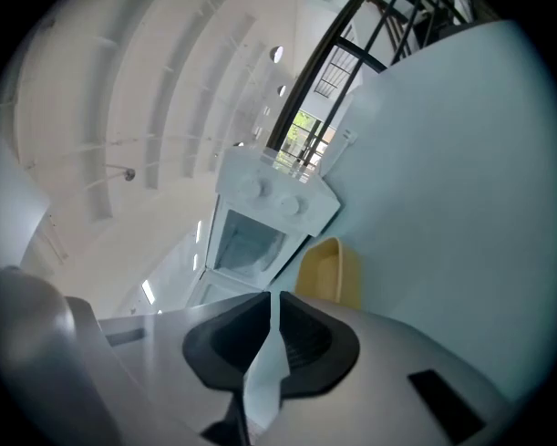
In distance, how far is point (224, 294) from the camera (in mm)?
432

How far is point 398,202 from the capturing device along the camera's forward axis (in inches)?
5.88

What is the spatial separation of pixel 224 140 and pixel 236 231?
5397 millimetres

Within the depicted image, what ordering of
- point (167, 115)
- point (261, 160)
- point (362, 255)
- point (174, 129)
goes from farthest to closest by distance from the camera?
point (174, 129) > point (167, 115) > point (261, 160) > point (362, 255)

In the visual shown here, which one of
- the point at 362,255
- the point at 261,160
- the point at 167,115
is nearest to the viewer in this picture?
the point at 362,255

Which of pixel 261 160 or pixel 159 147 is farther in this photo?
pixel 159 147

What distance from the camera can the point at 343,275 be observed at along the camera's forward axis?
0.481 ft

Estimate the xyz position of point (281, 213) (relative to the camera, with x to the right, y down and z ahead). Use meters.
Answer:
(0.006, -0.019, 0.280)

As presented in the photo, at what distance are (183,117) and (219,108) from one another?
1.319 m

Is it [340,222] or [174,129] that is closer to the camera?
[340,222]

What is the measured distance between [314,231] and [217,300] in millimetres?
392

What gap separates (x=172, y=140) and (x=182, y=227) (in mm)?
2317

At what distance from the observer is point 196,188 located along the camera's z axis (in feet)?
12.844

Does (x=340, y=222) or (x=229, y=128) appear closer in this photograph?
(x=340, y=222)

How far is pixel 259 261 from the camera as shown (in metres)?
0.607

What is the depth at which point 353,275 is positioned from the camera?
157 mm

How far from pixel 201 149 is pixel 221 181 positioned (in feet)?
16.154

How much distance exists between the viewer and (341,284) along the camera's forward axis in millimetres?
140

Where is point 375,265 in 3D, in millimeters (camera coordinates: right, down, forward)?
(123, 54, 150)

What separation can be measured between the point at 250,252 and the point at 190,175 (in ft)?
15.826

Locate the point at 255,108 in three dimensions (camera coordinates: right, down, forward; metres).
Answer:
(-0.908, -4.678, 4.669)

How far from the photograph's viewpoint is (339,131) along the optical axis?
481 millimetres

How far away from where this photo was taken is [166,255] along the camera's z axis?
2.155 m
